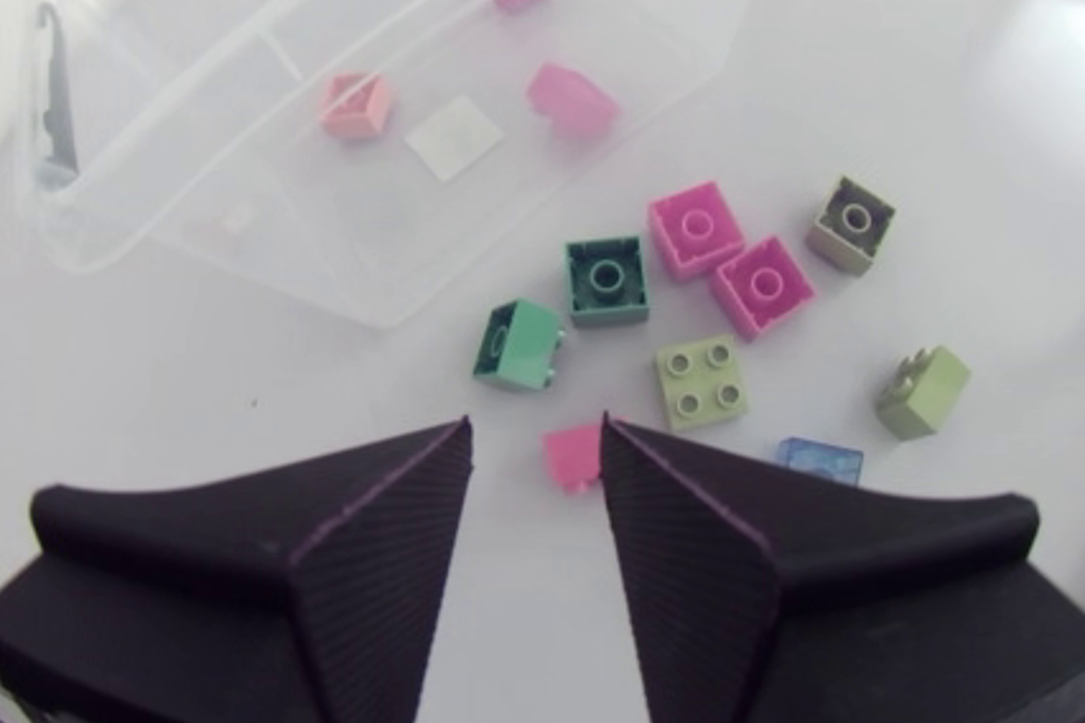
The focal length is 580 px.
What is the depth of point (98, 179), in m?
0.086
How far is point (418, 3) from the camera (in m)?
0.107
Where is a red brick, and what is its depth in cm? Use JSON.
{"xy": [576, 456], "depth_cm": 19.8}
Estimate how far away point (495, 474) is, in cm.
22.8
